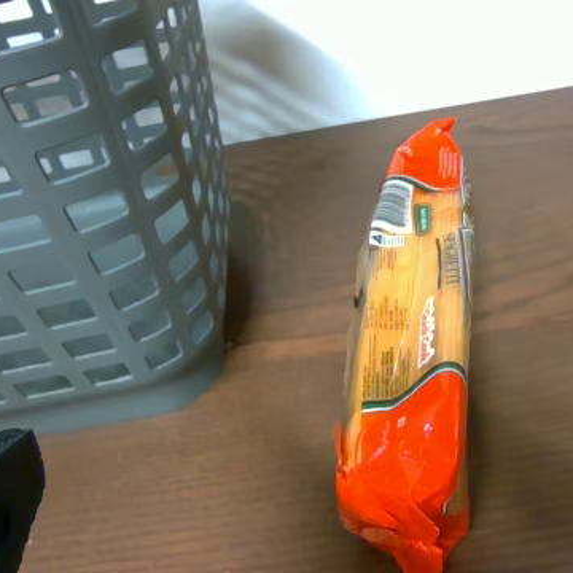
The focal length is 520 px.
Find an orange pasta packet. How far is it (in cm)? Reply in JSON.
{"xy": [401, 432], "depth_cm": 19.9}
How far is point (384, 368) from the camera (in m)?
0.244
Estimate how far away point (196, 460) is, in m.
0.274
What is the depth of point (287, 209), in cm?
46.1
